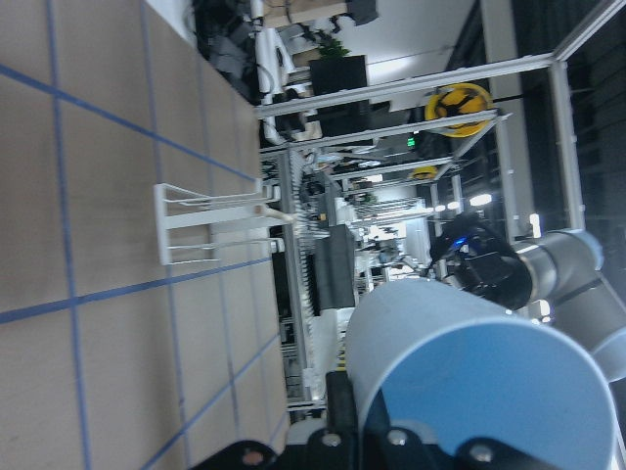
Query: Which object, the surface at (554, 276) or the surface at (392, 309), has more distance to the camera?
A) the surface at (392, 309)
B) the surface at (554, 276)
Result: B)
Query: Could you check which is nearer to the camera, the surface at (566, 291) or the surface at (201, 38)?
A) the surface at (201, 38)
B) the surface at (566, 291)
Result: B)
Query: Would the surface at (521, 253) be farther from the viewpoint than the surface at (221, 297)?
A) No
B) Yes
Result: A)
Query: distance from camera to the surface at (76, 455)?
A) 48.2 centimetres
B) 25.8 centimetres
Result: A)
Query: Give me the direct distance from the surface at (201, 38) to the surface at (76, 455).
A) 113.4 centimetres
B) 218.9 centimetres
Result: A)
